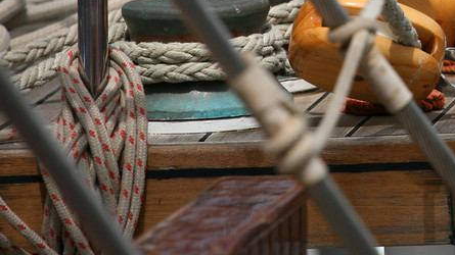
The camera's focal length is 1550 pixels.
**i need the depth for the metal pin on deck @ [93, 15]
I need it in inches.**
57.9 inches.

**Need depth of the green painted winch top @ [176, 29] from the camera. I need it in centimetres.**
154.6 centimetres.

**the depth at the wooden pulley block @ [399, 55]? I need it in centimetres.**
147.2 centimetres.

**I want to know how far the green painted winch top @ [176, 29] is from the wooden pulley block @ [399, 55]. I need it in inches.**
9.3 inches.

